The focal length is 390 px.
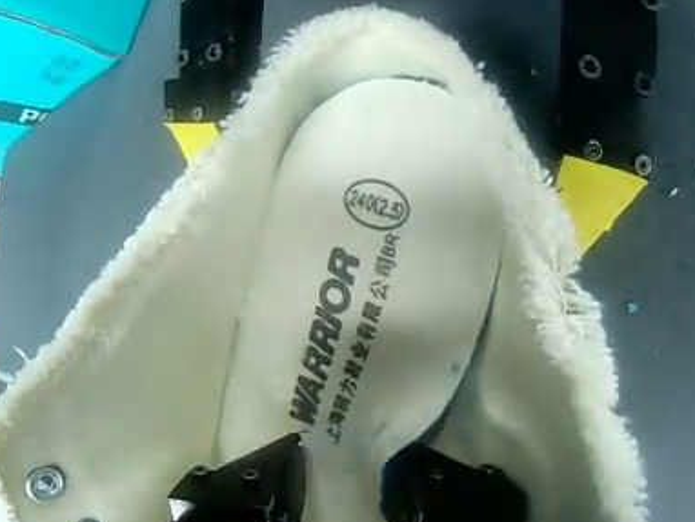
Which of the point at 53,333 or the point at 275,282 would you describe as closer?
the point at 275,282

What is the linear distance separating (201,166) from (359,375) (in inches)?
2.54

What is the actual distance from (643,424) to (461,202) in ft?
0.276

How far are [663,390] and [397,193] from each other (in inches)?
3.74

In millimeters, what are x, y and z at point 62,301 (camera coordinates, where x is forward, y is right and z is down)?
(204, -189, 21)

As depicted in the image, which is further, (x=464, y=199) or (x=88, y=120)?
(x=88, y=120)

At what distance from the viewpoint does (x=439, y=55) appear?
72 mm

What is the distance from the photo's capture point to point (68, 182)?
0.211 meters

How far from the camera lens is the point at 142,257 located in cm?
6.5

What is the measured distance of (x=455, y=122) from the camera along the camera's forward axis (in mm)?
88

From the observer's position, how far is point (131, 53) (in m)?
0.191

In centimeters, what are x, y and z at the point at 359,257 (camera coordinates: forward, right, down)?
(9.7, 0.3, -0.1)

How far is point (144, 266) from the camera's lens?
6.5cm

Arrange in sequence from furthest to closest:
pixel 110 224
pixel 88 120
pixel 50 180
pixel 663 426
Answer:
pixel 50 180 → pixel 88 120 → pixel 110 224 → pixel 663 426

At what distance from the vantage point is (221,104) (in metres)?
0.087

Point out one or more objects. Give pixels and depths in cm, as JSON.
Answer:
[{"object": "insole", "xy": [366, 308], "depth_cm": 9.6}]

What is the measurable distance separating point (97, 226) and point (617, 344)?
244 millimetres

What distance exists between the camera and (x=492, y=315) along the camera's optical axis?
0.086 meters
